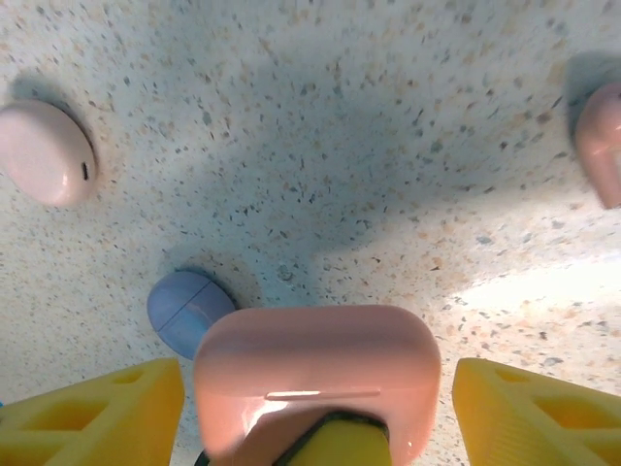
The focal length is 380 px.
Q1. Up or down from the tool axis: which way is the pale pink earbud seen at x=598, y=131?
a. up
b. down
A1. a

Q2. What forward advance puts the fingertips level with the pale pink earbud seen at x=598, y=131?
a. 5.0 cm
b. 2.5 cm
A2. b

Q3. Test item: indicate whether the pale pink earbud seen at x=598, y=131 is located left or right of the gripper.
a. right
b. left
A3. a

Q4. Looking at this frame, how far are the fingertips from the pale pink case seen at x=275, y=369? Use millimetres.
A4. 16 mm

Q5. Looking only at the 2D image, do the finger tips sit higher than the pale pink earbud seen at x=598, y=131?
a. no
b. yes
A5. a

